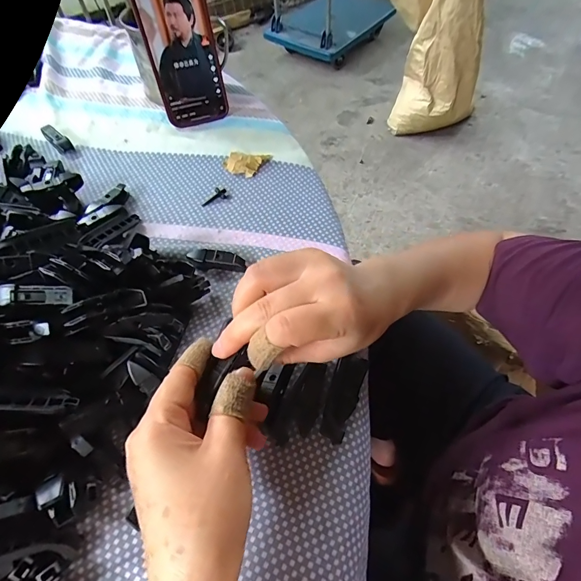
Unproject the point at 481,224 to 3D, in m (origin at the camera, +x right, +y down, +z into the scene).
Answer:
(0.775, -0.269, 1.456)

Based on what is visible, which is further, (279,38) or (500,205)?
(279,38)

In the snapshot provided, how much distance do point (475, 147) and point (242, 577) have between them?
2.011m

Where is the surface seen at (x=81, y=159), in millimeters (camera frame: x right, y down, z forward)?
(-242, -152, 415)

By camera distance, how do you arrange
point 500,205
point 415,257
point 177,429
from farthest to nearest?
point 500,205
point 415,257
point 177,429

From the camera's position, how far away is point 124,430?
25.6 centimetres

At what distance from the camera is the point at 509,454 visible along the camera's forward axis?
264 mm

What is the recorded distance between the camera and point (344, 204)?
152.1 cm

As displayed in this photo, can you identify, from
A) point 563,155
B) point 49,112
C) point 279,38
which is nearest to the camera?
point 49,112

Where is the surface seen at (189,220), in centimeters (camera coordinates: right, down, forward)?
(-10.3, -7.2, 36.4)

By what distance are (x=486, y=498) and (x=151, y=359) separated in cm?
26.5

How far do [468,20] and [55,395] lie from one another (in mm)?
1845

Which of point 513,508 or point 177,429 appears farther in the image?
point 513,508

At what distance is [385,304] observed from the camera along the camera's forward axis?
0.787 feet

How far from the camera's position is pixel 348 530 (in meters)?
0.226

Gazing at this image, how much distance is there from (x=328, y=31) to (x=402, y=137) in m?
0.801

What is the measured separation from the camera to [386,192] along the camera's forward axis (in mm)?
1545

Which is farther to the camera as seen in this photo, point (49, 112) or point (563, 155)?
point (563, 155)

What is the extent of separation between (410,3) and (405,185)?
0.754 metres

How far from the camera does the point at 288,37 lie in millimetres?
2074

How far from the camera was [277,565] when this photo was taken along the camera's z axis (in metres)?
0.214

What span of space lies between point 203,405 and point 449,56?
5.862ft

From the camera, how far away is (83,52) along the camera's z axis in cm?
54.9
